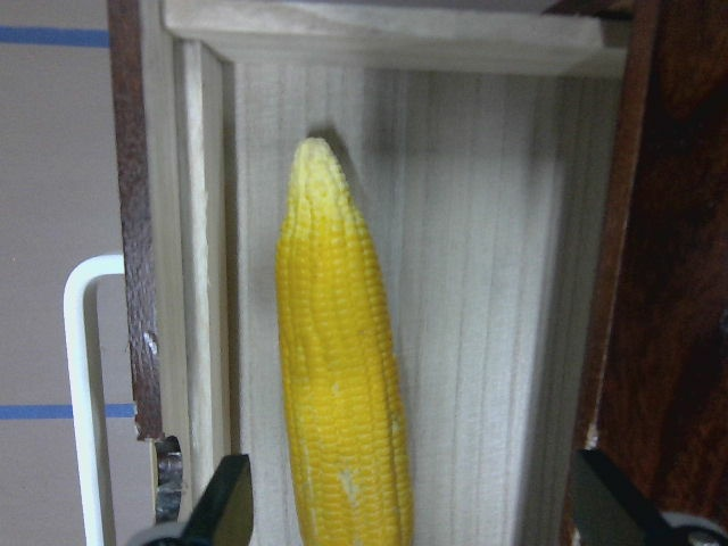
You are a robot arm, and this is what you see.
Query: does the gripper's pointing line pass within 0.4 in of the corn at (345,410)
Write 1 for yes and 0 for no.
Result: 0
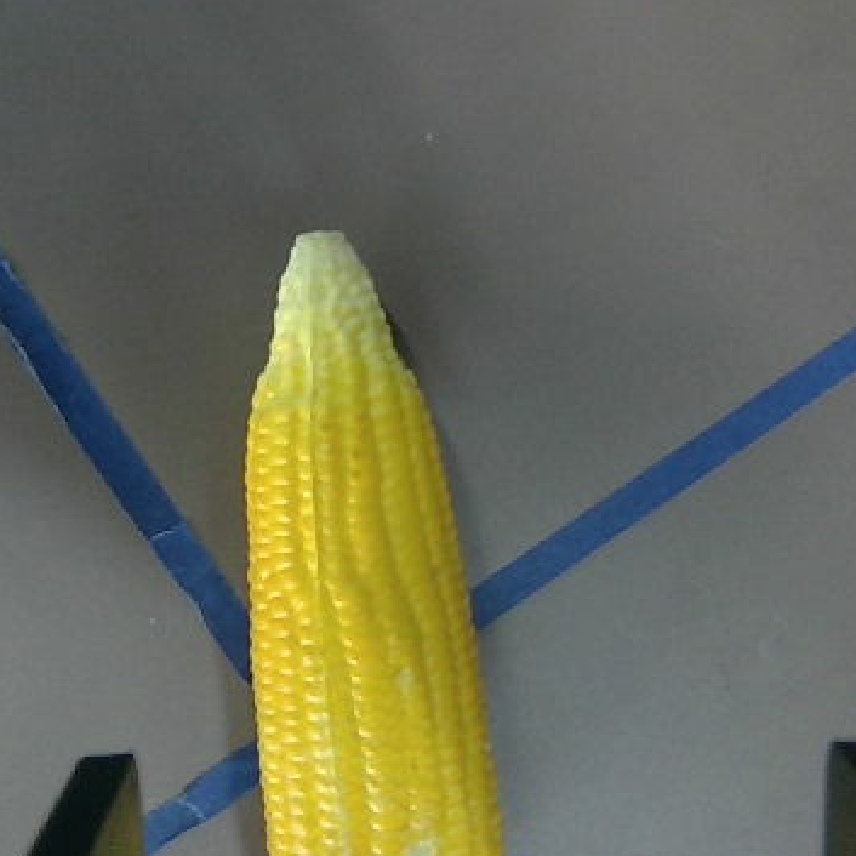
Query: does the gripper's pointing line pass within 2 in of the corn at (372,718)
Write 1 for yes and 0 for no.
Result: 1
